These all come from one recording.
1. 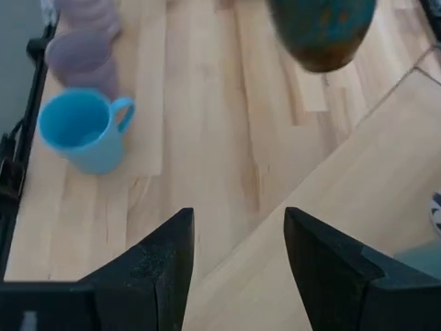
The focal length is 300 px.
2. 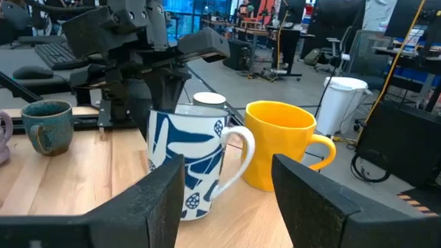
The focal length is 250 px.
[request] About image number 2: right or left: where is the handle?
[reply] Right.
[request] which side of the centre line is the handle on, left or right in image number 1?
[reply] Left.
